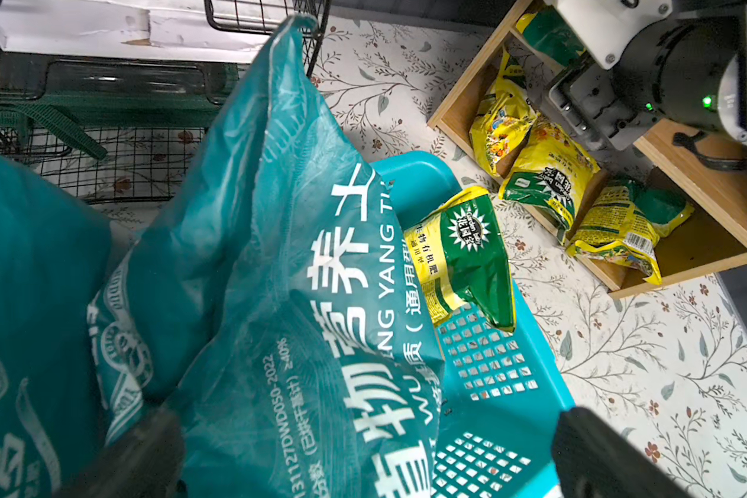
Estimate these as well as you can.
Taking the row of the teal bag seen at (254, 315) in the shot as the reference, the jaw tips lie below it.
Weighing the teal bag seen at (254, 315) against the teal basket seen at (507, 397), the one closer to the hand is the teal bag.
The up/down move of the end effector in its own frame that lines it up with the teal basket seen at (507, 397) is 21.2 cm down.
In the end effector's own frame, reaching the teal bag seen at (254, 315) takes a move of 4.4 cm left, 2.4 cm down and 6.3 cm forward.
